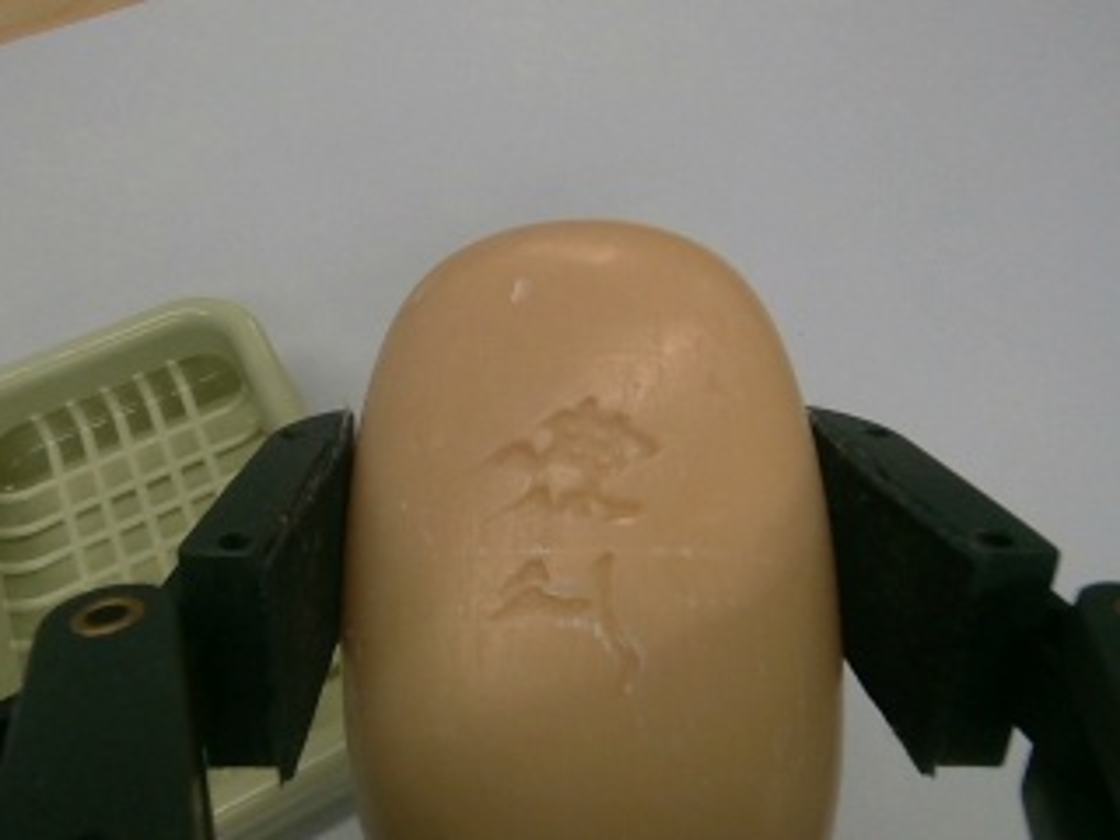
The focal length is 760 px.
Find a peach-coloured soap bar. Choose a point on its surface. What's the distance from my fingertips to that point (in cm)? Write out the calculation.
Where the fingertips would meet: at (562, 463), depth ≈ 11.2 cm
Peach-coloured soap bar: at (593, 621), depth ≈ 6.8 cm
Forward = object depth - fingertip depth = 6.8 - 11.2 = -4.4 cm
Right of the fingertips ≈ -0.1 cm
Down from the fingertips ≈ 1.1 cm
Total distance = √(forward² + right² + down²) = √((-4.4)² + (-0.1)² + 1.1²) = 4.5 cm
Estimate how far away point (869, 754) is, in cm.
16.7
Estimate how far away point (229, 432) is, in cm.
19.0
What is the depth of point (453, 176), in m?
0.256
